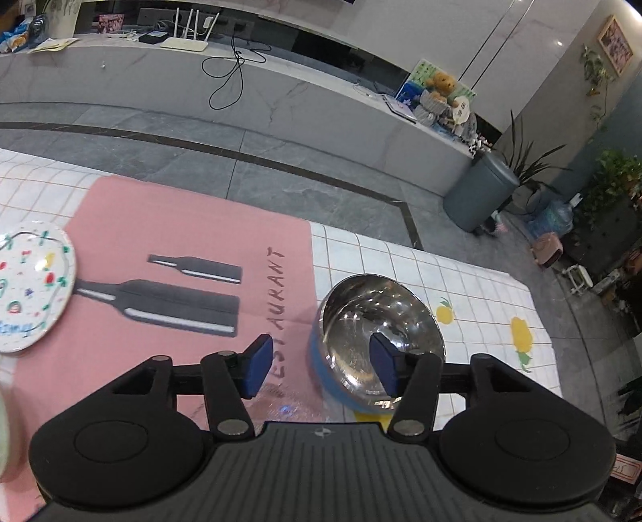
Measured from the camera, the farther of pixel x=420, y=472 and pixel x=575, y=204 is pixel x=575, y=204.
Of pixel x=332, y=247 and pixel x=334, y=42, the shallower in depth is pixel x=332, y=247.
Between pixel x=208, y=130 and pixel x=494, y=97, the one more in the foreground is pixel x=208, y=130.
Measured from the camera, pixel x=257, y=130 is 118.6 centimeters away.
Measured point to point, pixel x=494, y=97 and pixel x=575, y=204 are 122.3 centimeters apart.
